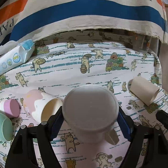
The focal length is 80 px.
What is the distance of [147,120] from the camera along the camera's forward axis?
160 mm

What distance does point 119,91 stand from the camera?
0.939ft

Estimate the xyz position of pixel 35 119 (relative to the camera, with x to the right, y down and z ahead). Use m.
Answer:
(-0.108, 0.076, 0.139)

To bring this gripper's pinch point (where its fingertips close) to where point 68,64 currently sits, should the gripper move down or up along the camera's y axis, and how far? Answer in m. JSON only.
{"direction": "up", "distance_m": 0.089}

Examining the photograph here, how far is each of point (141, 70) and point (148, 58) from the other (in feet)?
0.242

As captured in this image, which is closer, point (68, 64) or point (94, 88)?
point (94, 88)

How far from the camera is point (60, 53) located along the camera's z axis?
0.644 ft

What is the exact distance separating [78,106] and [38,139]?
2.49 inches

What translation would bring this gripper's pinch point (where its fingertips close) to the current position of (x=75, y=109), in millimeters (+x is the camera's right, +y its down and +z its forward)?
(-19, -8, -35)

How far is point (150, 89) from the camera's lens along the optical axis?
19.2 cm

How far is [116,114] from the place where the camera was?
0.088m

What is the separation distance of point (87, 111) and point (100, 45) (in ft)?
0.846

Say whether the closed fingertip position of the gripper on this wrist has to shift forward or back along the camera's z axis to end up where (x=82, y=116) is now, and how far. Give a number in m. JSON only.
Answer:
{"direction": "back", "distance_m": 0.042}

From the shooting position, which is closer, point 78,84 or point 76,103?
point 76,103

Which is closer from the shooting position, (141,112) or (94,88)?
(94,88)

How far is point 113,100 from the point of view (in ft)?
0.336

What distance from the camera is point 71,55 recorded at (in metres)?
0.194

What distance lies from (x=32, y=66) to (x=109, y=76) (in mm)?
241

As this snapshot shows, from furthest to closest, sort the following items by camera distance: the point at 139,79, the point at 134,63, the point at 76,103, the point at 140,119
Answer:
the point at 134,63 → the point at 139,79 → the point at 140,119 → the point at 76,103

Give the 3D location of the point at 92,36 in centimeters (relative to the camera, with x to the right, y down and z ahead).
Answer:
(3.6, -22.1, 31.9)

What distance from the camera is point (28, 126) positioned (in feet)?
0.555

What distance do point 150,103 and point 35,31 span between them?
46.7 cm

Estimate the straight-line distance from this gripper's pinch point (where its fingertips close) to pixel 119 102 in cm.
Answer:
15.6

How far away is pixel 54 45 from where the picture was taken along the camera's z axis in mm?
255

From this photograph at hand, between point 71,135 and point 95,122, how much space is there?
0.120m

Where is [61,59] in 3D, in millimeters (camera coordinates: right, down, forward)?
(-59, -63, 191)

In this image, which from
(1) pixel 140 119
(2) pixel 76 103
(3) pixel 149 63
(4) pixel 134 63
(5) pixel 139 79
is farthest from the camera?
(3) pixel 149 63
